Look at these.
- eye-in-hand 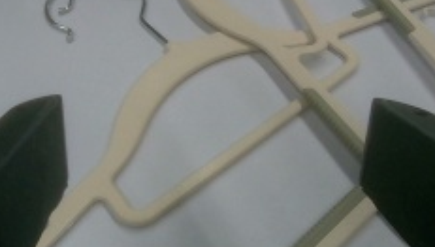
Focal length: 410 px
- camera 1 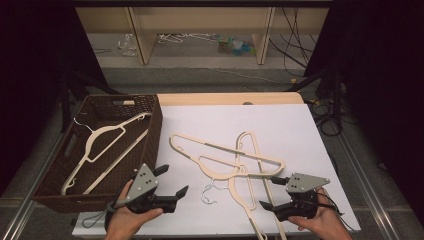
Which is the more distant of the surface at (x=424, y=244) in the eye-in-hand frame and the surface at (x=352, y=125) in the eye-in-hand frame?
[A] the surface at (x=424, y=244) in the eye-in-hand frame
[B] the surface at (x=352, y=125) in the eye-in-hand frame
[B] the surface at (x=352, y=125) in the eye-in-hand frame
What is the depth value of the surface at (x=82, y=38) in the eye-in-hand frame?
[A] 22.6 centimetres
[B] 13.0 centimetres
[A] 22.6 centimetres
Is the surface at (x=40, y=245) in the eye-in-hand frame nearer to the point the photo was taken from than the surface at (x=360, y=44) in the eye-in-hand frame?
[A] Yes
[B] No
[A] Yes
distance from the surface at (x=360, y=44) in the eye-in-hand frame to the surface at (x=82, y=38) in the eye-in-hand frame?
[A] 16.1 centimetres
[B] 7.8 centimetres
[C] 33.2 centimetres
[A] 16.1 centimetres
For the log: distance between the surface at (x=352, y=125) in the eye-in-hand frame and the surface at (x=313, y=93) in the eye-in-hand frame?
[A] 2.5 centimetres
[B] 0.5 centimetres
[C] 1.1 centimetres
[A] 2.5 centimetres
